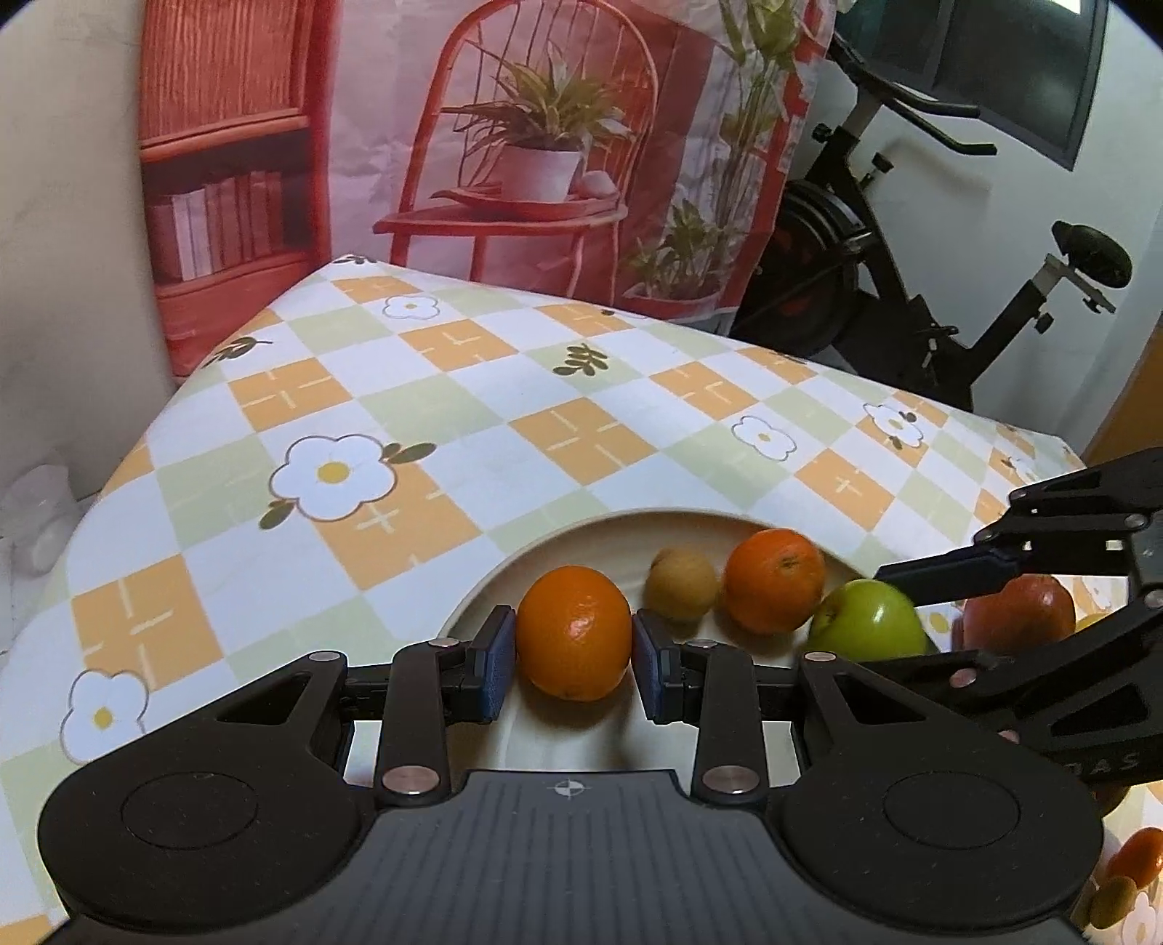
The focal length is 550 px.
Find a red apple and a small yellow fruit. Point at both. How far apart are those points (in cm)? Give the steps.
Red apple: pixel (991, 628), depth: about 18.5 cm
Small yellow fruit: pixel (680, 589), depth: about 18.1 cm
Difference across the image: about 15.5 cm
Depth difference = 18.5 - 18.1 = 0.4 cm
Straight-line distance = sqrt(difference across the image^2 + depth difference^2) = sqrt(15.5^2 + 0.4^2) = 15.5 cm
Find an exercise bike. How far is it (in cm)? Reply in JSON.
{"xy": [805, 303], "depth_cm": 124.3}
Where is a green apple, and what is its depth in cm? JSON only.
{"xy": [866, 621], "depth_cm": 15.7}
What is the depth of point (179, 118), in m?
0.329
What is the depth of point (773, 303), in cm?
129.7
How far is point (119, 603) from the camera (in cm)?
14.9
